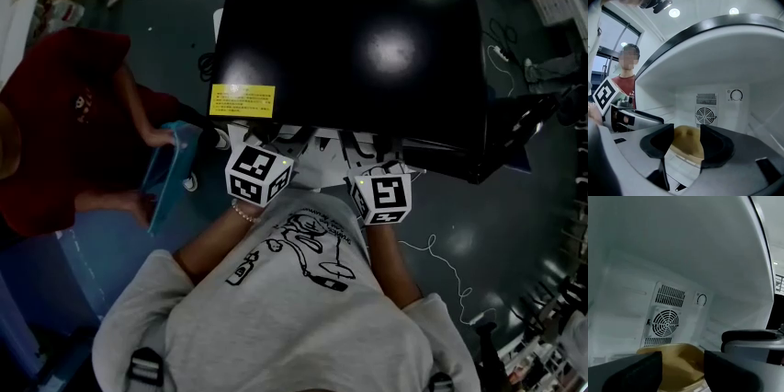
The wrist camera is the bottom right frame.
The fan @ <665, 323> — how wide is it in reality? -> Approximately 8.2 cm.
